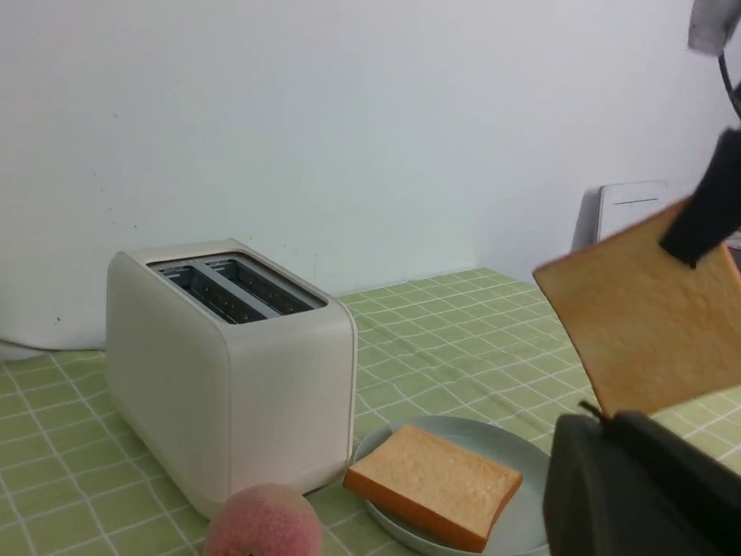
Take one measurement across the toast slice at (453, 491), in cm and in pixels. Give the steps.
Actual size ≈ 11.1 cm
Endpoints: (375, 449), (498, 516)
Size in pixels = √((498 - 375)² + (516 - 449)²) = 140 px
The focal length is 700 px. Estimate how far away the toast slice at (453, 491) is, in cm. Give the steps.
Distance from the camera = focal length × actual size / size in pixels = 700 × 11.1 / 140 = 55.5 cm
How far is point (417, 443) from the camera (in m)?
0.624
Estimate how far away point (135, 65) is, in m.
0.771
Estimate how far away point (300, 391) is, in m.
0.511
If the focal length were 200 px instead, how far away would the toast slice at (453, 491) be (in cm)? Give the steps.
Distance from the camera = focal length × actual size / size in pixels = 200 × 11.1 / 140 = 15.9 cm
